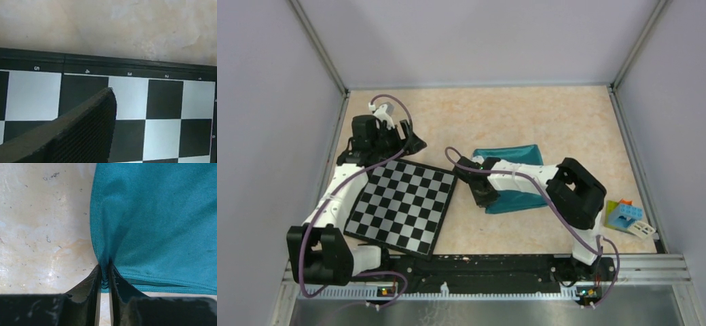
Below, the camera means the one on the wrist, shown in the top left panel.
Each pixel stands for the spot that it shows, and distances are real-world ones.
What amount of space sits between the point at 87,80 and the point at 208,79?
11.7cm

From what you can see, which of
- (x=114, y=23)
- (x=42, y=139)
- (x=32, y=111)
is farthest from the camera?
(x=114, y=23)

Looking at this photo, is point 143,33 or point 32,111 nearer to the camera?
point 32,111

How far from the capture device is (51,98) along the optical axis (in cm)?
27.5

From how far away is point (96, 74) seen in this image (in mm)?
284

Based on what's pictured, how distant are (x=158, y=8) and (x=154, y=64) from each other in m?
0.058

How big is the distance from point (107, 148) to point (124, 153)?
156 millimetres

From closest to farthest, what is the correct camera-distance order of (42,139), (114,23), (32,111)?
1. (42,139)
2. (32,111)
3. (114,23)

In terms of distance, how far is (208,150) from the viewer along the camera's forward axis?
0.320 meters

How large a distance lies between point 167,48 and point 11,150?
24.9 centimetres

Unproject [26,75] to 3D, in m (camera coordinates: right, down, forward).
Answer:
(-0.057, -0.005, 0.270)

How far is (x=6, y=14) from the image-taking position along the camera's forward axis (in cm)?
28.3

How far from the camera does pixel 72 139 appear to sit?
0.106m

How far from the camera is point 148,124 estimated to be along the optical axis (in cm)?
30.0

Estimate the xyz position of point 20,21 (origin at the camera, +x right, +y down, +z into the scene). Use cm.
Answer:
(-6.6, -4.8, 28.6)

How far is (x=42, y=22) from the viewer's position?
0.954ft

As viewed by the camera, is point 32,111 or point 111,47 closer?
point 32,111

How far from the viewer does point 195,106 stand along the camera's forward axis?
1.026 ft

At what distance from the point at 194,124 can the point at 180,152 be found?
0.029m

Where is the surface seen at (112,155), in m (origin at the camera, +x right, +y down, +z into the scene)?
(0.005, 0.061, 0.292)

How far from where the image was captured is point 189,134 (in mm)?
313

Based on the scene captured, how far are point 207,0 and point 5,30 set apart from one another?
0.189 m

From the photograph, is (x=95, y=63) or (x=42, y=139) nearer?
(x=42, y=139)
